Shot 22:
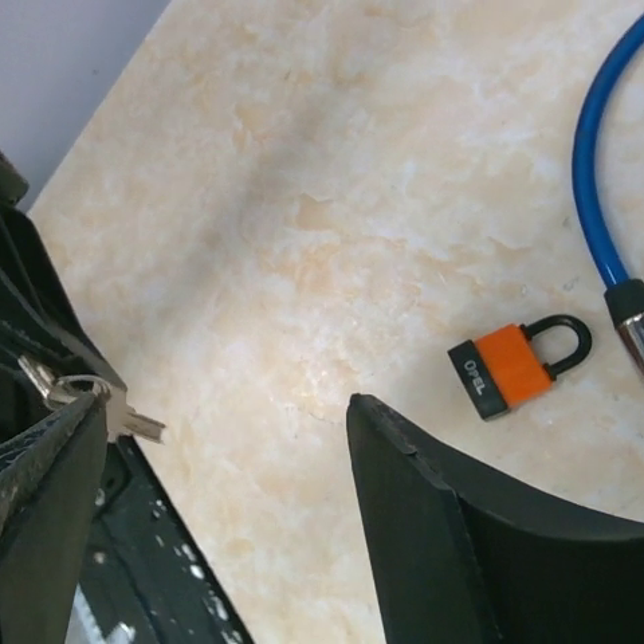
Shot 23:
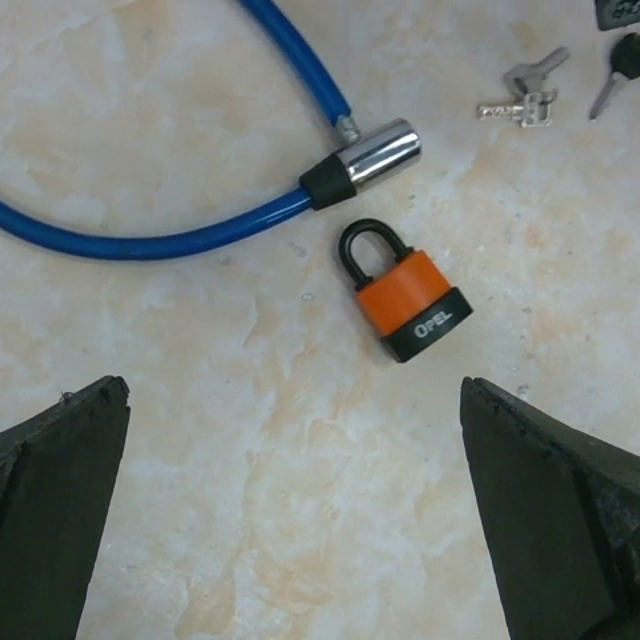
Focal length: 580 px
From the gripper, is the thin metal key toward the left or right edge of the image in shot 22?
Left.
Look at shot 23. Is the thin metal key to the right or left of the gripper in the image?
Right.
